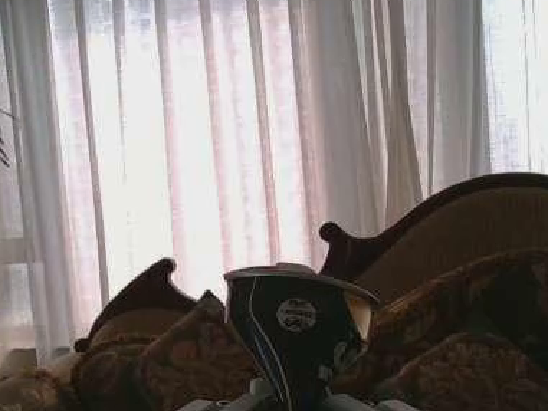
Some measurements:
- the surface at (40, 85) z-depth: 2.57 m.
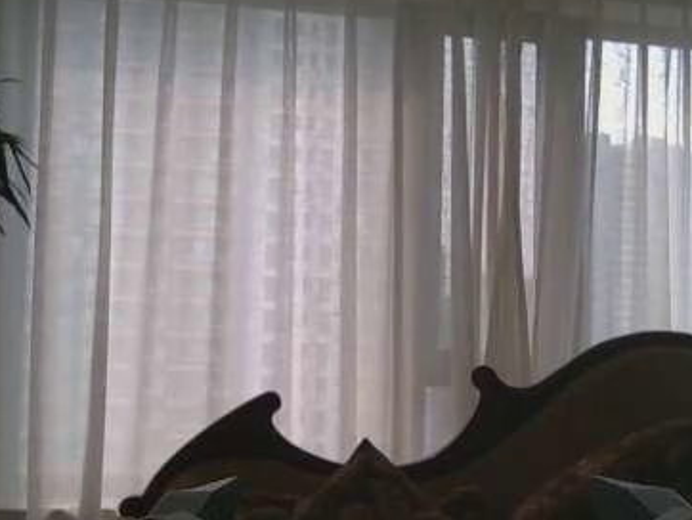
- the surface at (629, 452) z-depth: 1.68 m.
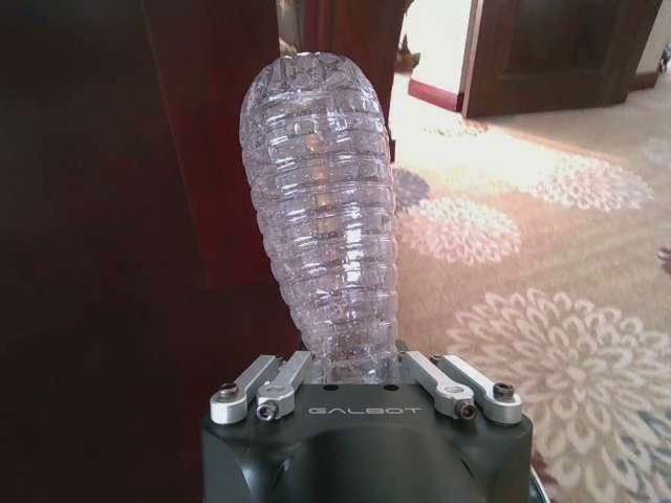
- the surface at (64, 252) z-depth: 0.65 m.
